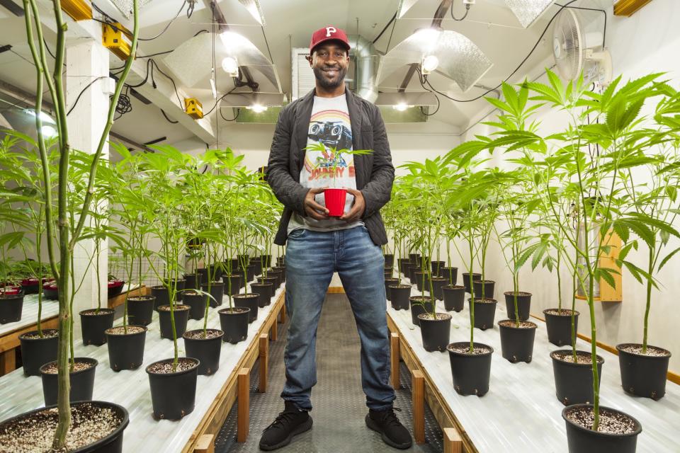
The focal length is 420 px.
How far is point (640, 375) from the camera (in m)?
1.408
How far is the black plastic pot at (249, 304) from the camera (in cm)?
249.6
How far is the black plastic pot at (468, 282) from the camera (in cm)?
380.3
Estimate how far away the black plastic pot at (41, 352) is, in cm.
159.3
